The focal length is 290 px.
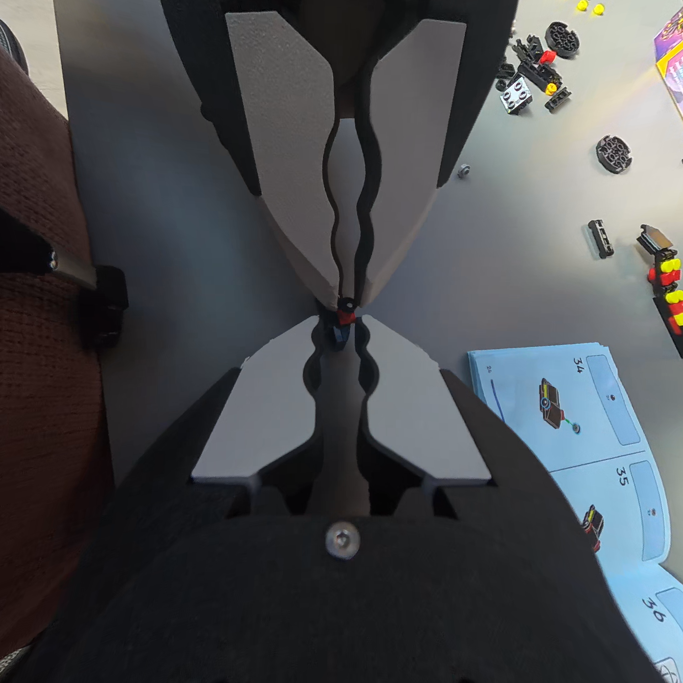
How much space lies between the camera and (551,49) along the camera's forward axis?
0.245 m

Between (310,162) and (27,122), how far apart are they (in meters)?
0.120

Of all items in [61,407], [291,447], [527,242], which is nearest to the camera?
[291,447]

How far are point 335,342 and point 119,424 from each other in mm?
106

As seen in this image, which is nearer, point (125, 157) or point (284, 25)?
point (284, 25)

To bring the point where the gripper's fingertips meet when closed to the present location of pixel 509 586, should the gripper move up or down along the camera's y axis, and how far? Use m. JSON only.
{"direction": "down", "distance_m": 0.048}

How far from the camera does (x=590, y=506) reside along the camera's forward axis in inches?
6.06

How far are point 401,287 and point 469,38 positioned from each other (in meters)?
0.106

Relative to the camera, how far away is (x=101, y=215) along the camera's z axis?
0.144 metres

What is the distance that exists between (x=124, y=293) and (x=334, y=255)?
9.4 centimetres

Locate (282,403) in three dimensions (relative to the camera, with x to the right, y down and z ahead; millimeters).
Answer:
(-17, 17, 81)

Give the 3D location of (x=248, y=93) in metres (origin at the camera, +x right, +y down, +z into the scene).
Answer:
(-0.026, -0.068, 0.079)

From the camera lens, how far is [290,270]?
0.160m

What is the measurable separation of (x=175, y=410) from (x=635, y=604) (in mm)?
258

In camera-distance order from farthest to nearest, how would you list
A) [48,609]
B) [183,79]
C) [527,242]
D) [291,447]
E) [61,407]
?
[527,242] → [183,79] → [48,609] → [61,407] → [291,447]

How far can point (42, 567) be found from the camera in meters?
0.106

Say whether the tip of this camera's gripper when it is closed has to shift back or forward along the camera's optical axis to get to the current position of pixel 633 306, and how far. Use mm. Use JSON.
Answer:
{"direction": "forward", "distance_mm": 67}

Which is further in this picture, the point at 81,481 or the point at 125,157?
the point at 125,157

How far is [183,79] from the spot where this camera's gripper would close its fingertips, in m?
0.172

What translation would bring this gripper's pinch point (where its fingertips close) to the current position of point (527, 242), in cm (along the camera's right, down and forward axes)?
(13.1, -6.0, 5.8)

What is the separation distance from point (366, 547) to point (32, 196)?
0.513 ft

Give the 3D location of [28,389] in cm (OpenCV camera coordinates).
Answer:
(-10.0, 1.5, 9.2)

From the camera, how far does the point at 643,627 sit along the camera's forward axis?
0.145 meters

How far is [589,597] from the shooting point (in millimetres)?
46

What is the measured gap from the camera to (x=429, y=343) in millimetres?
170

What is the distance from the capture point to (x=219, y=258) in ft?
0.503
